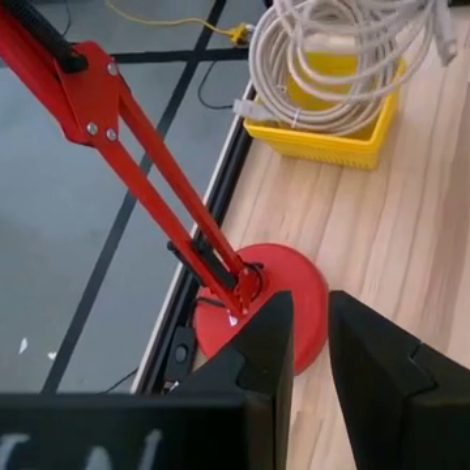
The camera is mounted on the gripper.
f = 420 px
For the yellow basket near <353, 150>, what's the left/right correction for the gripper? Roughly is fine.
69 mm right
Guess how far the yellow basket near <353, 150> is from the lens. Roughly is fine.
about 428 mm
